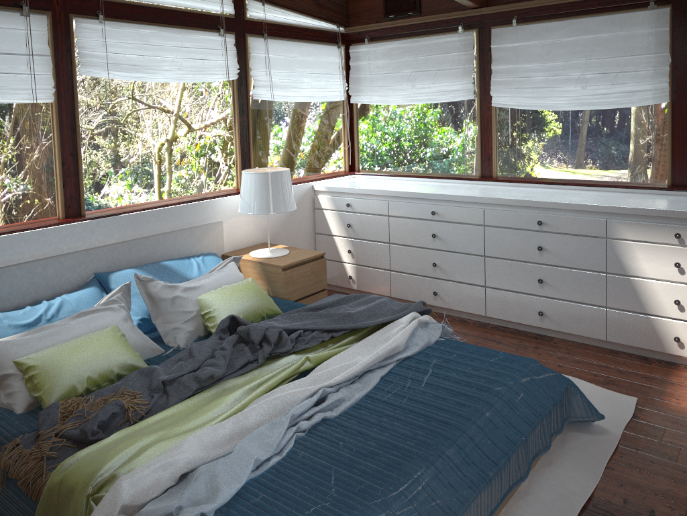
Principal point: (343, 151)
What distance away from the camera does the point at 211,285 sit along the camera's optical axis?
333 cm

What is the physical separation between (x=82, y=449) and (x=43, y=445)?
0.13m

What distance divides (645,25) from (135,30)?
10.8 ft

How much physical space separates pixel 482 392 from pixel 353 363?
57cm

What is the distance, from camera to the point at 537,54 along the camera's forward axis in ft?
14.1

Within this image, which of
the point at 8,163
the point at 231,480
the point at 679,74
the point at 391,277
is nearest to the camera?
the point at 231,480

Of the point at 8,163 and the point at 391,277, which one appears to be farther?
the point at 391,277

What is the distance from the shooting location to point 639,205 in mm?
3435

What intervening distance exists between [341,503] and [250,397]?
2.08 ft

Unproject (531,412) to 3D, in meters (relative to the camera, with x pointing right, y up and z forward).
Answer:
(0.77, -1.07, 2.41)

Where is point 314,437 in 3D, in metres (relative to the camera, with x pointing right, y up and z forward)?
(-0.11, -1.04, 2.14)

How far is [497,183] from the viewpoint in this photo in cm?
451

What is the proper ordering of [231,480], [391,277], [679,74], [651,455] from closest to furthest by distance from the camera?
[231,480] → [651,455] → [679,74] → [391,277]

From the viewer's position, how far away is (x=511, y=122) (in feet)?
14.9

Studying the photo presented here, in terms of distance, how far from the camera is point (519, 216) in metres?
3.81

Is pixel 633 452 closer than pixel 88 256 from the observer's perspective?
Yes

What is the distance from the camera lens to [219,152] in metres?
4.31

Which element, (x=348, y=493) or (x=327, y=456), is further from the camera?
(x=327, y=456)

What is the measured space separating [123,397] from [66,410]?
0.71 ft

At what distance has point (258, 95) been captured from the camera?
4545 millimetres

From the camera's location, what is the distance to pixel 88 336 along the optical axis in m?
2.67

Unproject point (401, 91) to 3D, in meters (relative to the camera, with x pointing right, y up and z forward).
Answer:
(0.50, 0.51, 5.01)

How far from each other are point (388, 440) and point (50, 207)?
2.34 meters
